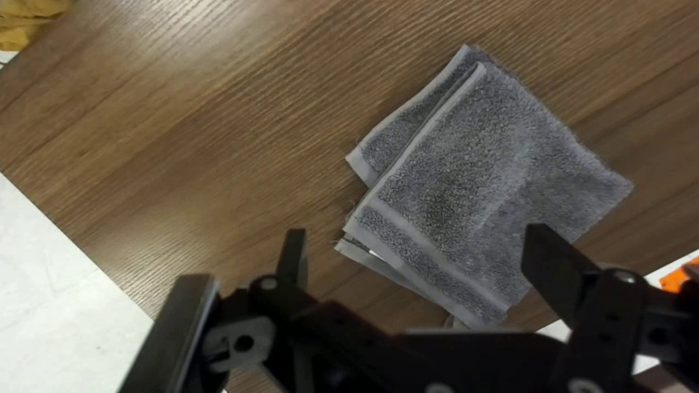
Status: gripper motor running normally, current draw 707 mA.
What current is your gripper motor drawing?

My gripper motor is drawing 707 mA.

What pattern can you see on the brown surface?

Wood grain

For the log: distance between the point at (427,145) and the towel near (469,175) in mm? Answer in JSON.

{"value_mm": 39}

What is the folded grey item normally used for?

Drying or wiping things

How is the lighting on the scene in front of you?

Fairly bright, with some glare

